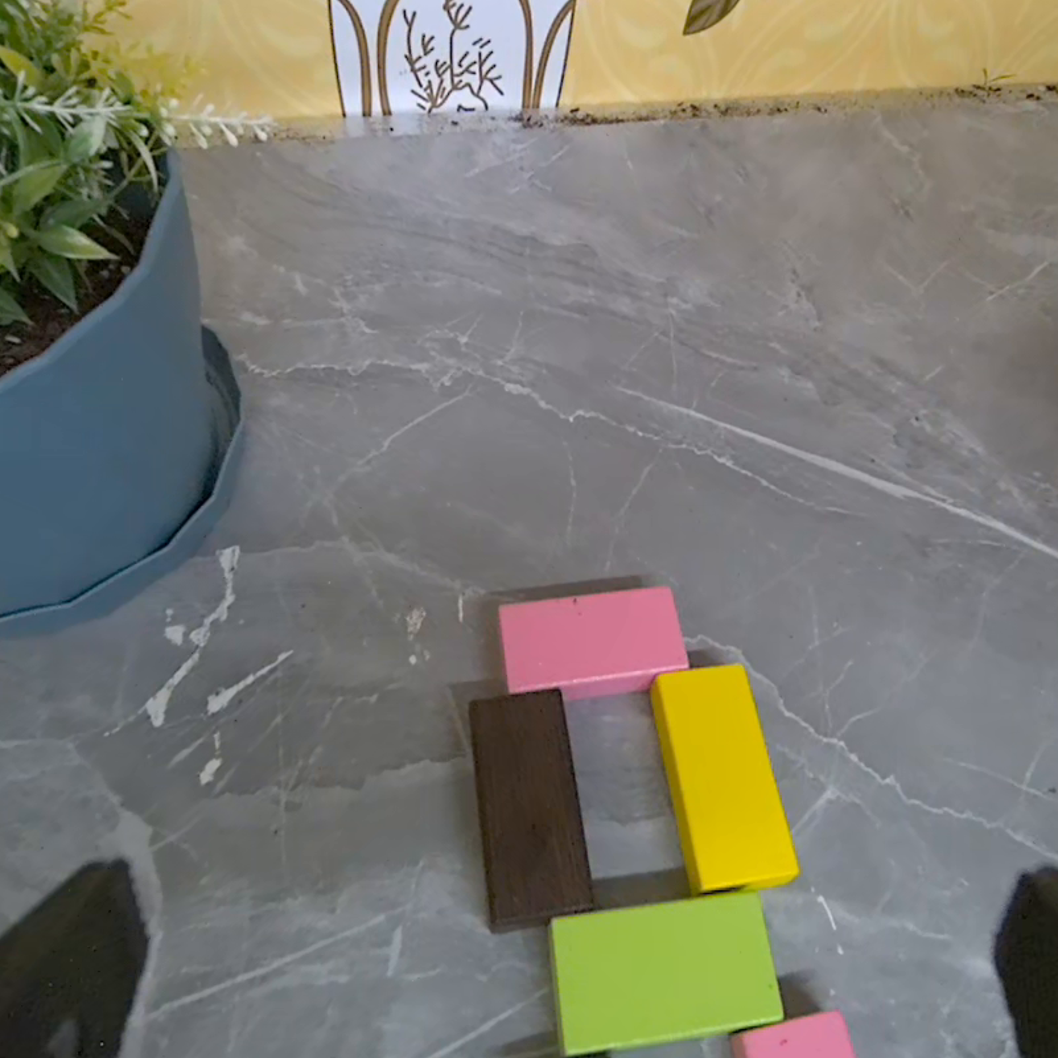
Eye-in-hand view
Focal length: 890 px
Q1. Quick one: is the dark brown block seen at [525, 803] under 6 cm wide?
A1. Yes

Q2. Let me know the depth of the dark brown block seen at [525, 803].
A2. 26.0 cm

